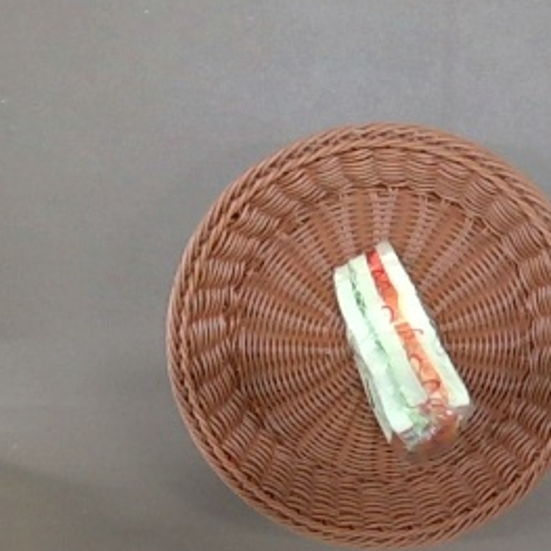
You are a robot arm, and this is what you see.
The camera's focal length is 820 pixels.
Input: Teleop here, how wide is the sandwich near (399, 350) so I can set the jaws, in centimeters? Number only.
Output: 5.3
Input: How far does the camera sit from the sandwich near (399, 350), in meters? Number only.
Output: 0.515
